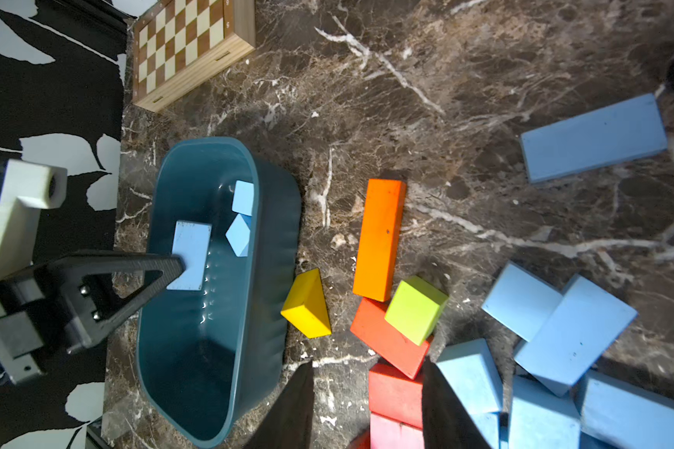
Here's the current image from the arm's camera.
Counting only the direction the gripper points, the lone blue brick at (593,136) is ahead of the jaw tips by 9.1cm.
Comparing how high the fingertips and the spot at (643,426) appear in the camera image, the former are higher.
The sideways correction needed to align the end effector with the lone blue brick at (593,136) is 12.8cm to the right.
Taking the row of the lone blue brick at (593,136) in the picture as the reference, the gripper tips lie below it.
